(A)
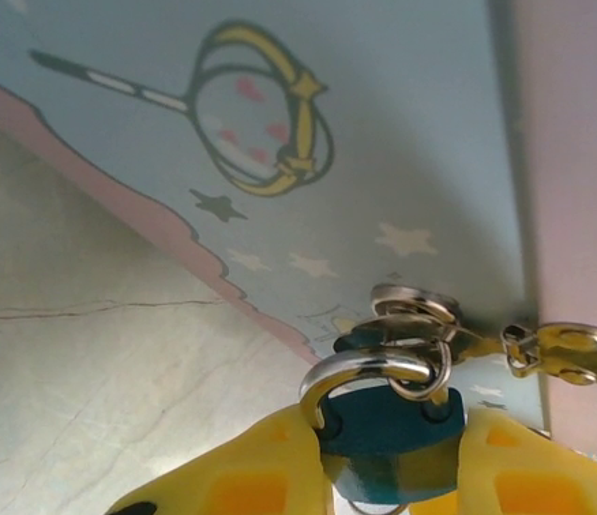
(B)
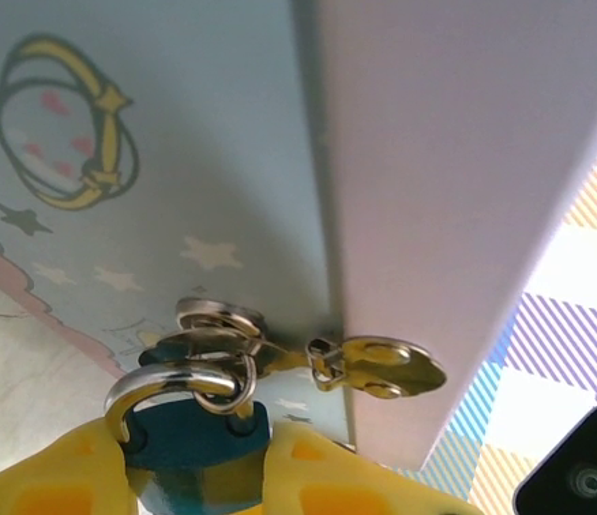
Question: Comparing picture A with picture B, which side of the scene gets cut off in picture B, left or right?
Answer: Left

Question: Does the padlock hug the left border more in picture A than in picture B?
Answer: No

